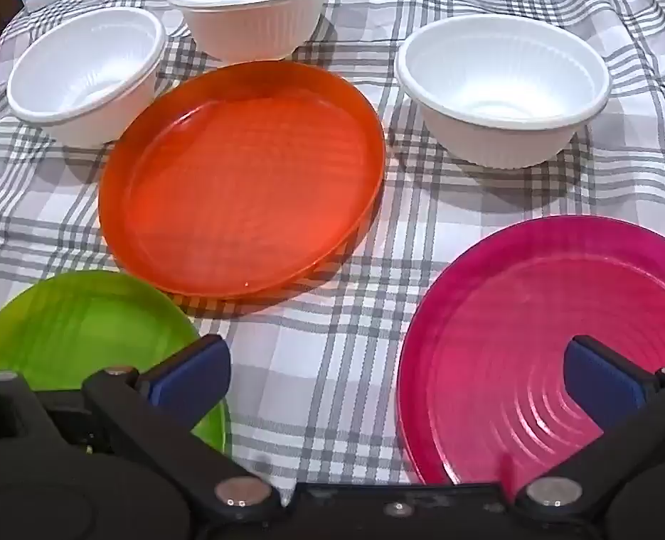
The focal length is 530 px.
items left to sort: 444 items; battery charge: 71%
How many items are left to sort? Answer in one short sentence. There are 444 items left to sort.
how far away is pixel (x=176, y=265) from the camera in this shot roughly 31.6 centimeters
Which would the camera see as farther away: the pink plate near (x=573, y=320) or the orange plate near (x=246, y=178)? the orange plate
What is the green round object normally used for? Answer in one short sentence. It is normally used for serving or holding food.
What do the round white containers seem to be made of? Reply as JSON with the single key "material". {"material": "plastic"}
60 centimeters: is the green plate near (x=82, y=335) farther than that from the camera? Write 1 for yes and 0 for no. 0
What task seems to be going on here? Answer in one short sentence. The gripper seems to be arranging or picking up tableware.
